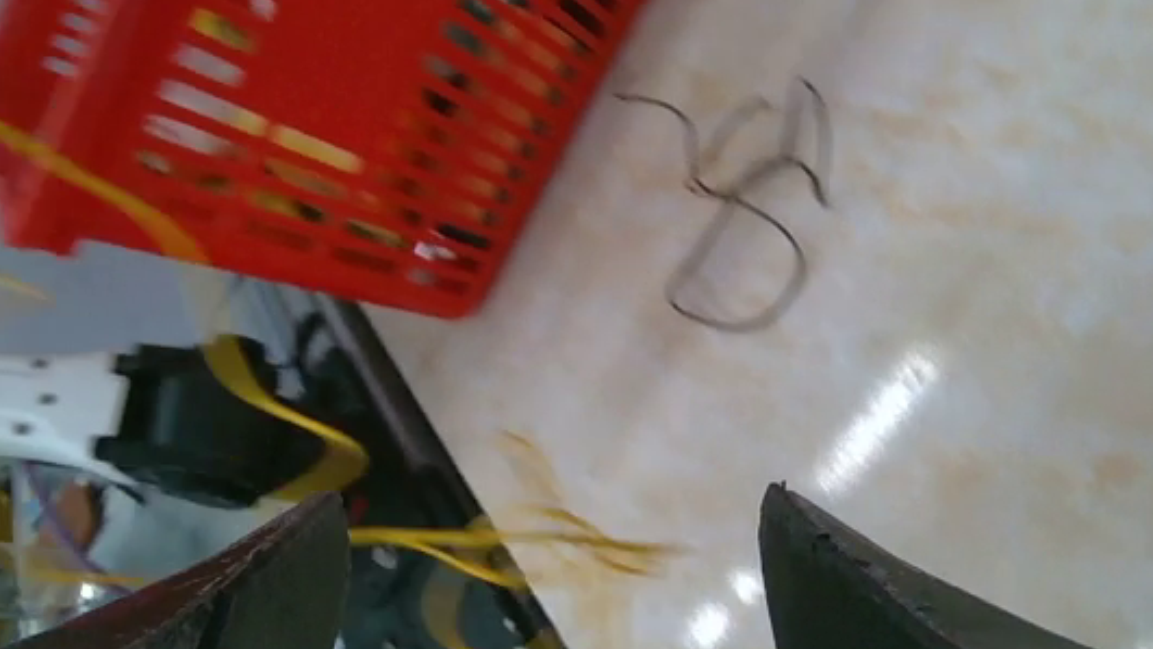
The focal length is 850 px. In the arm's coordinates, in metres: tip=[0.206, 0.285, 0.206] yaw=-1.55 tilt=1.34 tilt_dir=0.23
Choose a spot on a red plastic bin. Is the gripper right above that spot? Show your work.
Red plastic bin: at (339, 66)
Going straight down, the gripper lands at: (956, 617)
Gap right in the picture ≈ -0.174 m
Gap up in the picture ≈ 0.240 m
Picture right, in the arm's axes = (cos(yaw), sin(yaw)) = (cos(-1.55), sin(-1.55)) = (0.021, -1.000)
Picture up, in the arm's axes = (-sin(yaw), cos(yaw)) = (1.000, 0.021)
Move = gap right × picture right + gap up × picture up = -0.174 × (0.021, -1.000) + 0.240 × (1.000, 0.021) = (0.236, 0.179) m
New position = tip + move = (0.206, 0.285) + (0.236, 0.179) = (0.442, 0.464) m
Distance to move = √(0.236² + 0.179²) = 0.296 m
Lined up (within 0.02 m)? 0.296 ≥ 0.02, so no
